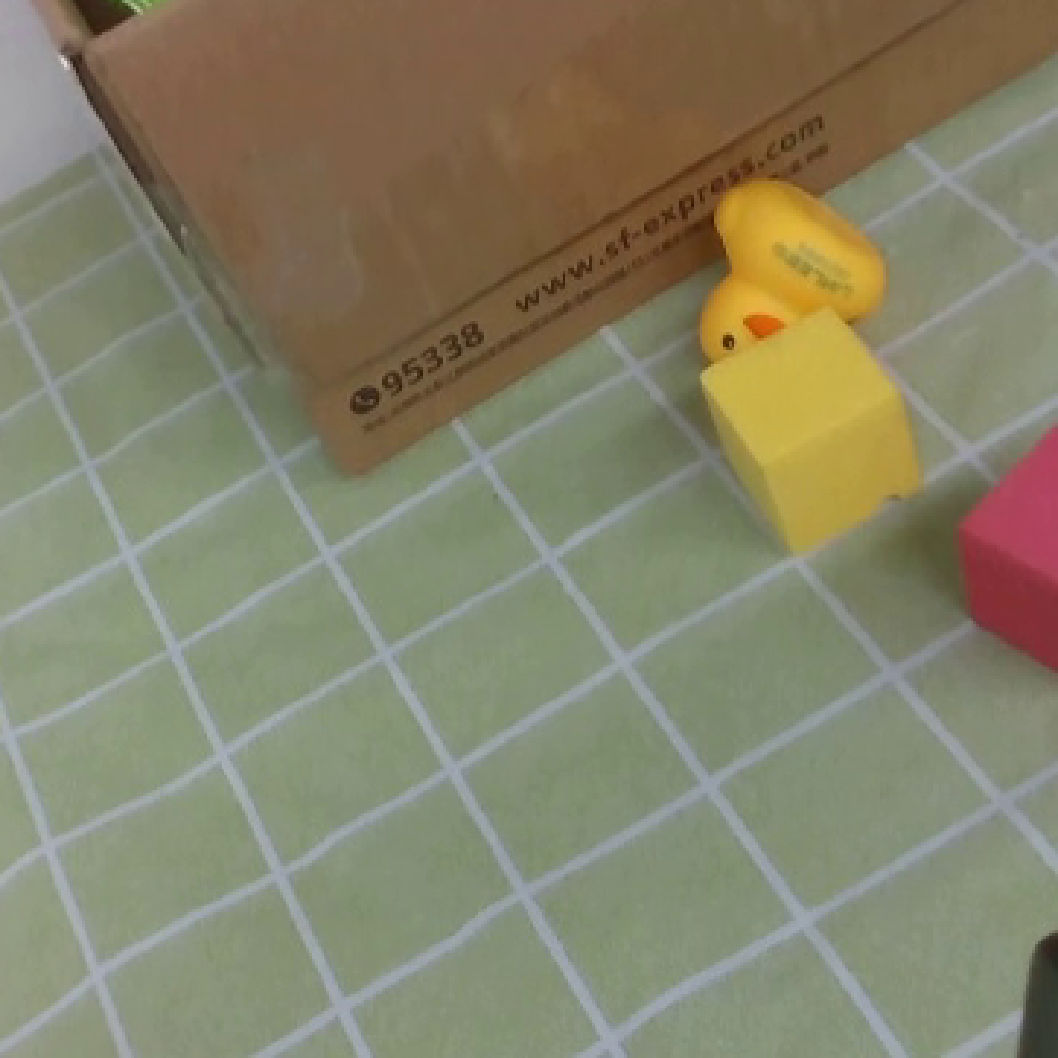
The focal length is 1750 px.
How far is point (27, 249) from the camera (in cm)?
60.7
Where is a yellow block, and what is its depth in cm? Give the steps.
Location: (808, 409)
Opposite edges: (771, 339), (861, 519)
Apparent size = sqrt((861 - 771)**2 + (519 - 339)**2) = 201 px
Real size ~ 5.0 cm
Distance = focal length * real size / apparent size = 1750 * 5.0 / 201 = 43.5 cm
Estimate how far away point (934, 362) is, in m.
0.459
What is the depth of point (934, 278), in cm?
47.5
